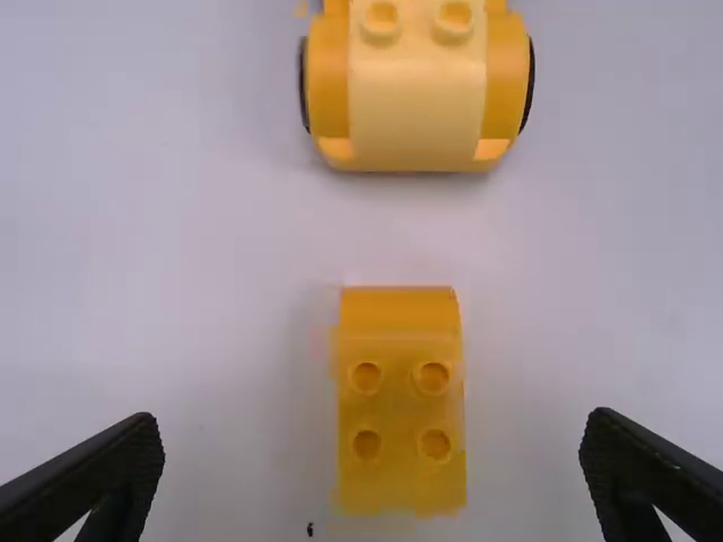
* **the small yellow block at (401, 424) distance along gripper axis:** 1 cm
